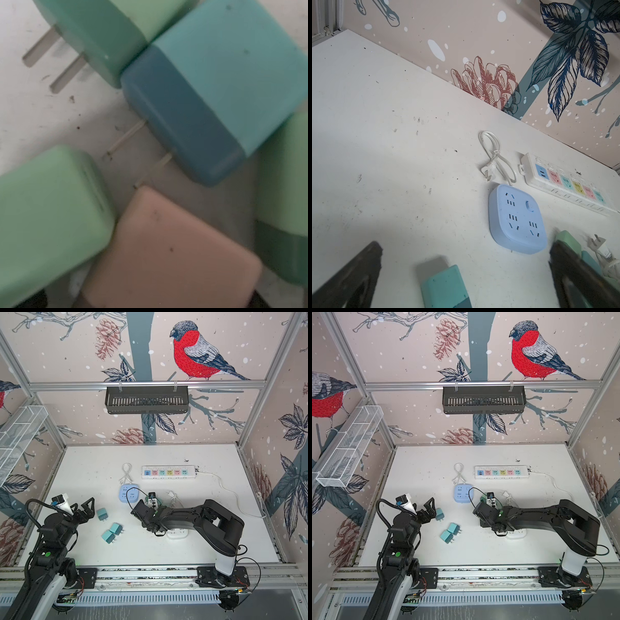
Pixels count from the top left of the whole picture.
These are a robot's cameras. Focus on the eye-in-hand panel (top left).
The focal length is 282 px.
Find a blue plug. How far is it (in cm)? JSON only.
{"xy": [222, 78], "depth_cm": 7.9}
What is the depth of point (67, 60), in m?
0.11
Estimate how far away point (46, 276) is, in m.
0.06
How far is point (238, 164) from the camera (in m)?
0.08
